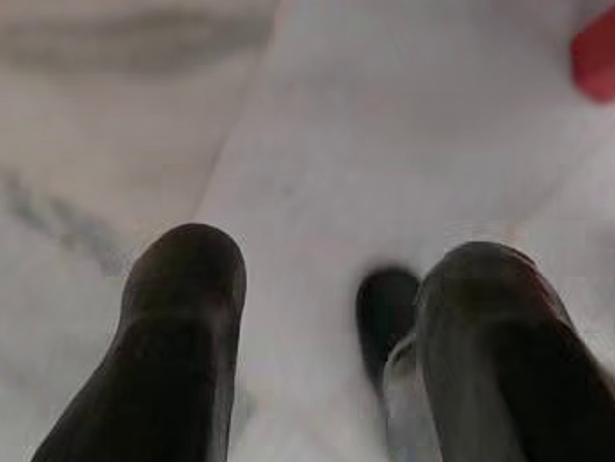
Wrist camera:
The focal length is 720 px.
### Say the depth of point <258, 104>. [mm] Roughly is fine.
631 millimeters.

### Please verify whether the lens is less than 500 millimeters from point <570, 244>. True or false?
False.

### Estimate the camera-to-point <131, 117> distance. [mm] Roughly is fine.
633 millimeters.

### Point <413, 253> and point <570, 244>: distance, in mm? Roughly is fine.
135 millimeters.

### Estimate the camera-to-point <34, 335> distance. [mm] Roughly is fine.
644 millimeters.

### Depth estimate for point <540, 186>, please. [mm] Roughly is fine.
629 millimeters.

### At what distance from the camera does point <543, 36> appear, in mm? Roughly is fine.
624 millimeters.

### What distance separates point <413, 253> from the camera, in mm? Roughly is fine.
632 millimeters.

